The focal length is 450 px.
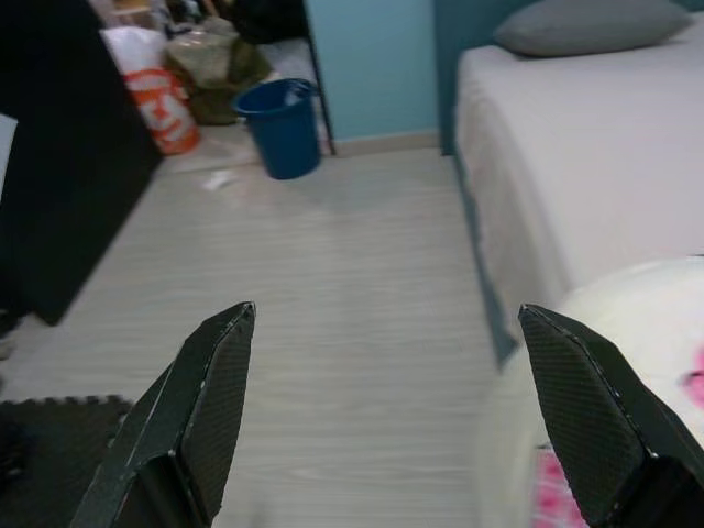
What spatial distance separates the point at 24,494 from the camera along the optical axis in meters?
0.872

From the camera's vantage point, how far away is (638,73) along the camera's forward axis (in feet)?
2.931

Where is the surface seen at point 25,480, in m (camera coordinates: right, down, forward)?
(-0.635, 0.423, 0.893)

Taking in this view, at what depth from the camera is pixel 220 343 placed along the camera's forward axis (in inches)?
3.39

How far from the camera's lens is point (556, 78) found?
0.918 metres

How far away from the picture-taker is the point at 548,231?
1.853 ft

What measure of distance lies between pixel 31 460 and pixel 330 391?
24.29 inches

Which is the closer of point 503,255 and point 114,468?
point 114,468

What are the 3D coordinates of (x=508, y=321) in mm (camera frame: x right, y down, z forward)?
(236, 89, 683)

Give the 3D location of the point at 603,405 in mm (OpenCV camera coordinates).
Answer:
(43, 24, 77)

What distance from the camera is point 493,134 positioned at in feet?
2.694

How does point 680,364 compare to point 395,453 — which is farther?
point 395,453

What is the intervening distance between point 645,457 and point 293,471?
853mm

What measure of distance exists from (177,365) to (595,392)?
0.243ft

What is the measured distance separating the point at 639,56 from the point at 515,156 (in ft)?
1.638

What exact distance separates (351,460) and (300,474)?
0.095 meters

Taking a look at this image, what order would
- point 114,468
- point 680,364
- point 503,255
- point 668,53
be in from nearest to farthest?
point 114,468
point 680,364
point 503,255
point 668,53

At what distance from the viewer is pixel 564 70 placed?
3.098 ft

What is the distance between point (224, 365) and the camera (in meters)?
0.086

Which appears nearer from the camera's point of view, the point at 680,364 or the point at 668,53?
the point at 680,364

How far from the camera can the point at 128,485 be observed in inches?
2.40

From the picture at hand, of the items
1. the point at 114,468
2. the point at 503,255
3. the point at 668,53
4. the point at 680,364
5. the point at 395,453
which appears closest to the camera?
the point at 114,468

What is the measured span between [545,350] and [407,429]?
81.0cm
